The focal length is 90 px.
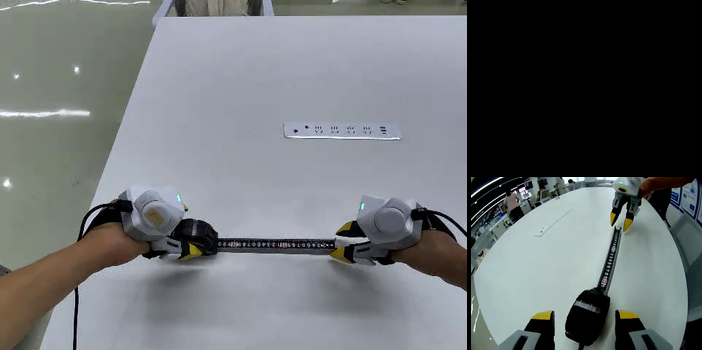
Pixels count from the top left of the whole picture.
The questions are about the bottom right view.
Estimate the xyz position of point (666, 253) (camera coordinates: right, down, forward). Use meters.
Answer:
(0.271, -0.037, 0.229)

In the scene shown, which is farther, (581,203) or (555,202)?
(555,202)

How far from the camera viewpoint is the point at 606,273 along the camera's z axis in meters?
0.205

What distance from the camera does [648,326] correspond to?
0.408ft

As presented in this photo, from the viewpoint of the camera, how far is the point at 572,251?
27.1cm

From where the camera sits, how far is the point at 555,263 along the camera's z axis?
25.0 centimetres

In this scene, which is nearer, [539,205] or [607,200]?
[607,200]

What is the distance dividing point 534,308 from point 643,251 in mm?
340

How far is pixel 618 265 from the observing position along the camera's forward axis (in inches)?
8.81

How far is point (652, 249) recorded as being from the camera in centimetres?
24.3

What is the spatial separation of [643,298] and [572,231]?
12.62 inches

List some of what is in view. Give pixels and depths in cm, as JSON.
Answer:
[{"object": "case", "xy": [587, 315], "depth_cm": 9.4}, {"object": "blade", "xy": [611, 261], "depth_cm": 22.3}]

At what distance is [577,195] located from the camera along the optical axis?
0.834 metres

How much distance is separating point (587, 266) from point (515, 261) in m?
0.284

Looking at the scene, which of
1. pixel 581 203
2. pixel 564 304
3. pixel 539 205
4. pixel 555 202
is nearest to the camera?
pixel 564 304

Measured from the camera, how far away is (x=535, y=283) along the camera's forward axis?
8.61 inches

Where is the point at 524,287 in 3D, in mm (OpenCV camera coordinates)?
(-175, 67, 212)

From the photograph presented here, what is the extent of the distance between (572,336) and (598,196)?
99.3 centimetres
